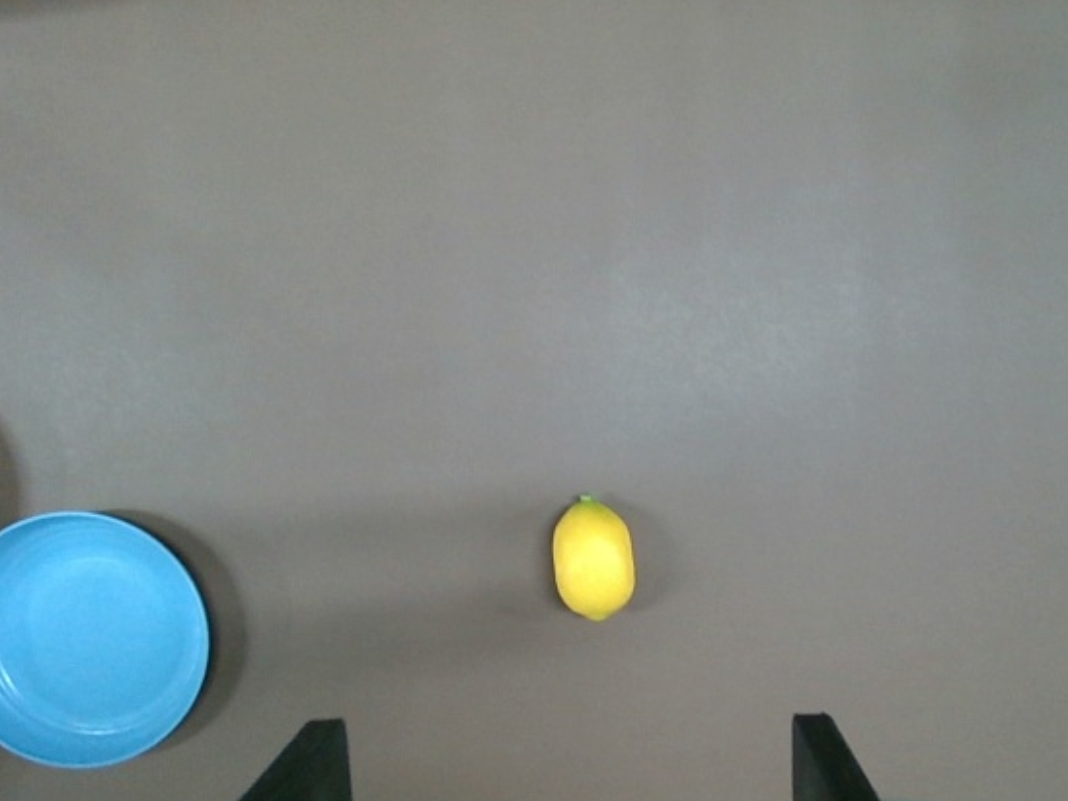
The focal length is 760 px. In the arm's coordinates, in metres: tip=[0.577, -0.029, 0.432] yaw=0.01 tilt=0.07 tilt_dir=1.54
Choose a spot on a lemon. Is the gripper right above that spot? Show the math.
Lemon: pixel (593, 560)
Spot straight below the gripper: (601, 505)
Error right in the image ≈ -0.005 m
Error up in the image ≈ -0.036 m
Image right, in the arm's axes = (cos(yaw), sin(yaw)) = (cos(0.01), sin(0.01)) = (1.000, 0.010)
Image up, in the arm's axes = (-sin(yaw), cos(yaw)) = (-0.010, 1.000)
Move = error right × image right + error up × image up = -0.005 × (1.000, 0.010) + (-0.036) × (-0.010, 1.000) = (-0.005, -0.036) m
Target = tip + move = (0.577, -0.029) + (-0.005, -0.036) = (0.572, -0.065) m
Distance to move = √((-0.005)² + (-0.036)²) = 0.036 m
Lined up (within 0.02 m)? 0.036 ≥ 0.02, so no
